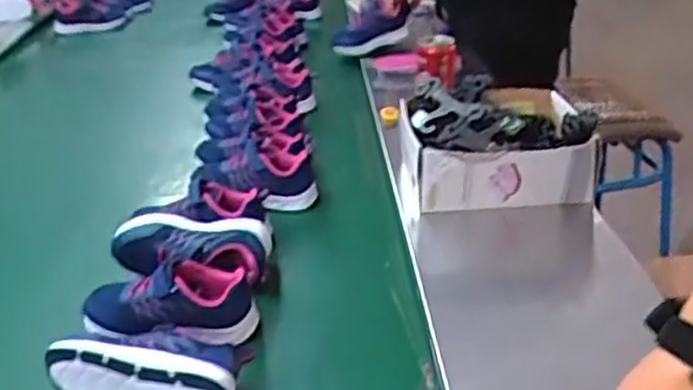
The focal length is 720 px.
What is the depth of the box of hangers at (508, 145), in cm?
94.5
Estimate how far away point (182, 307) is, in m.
0.673
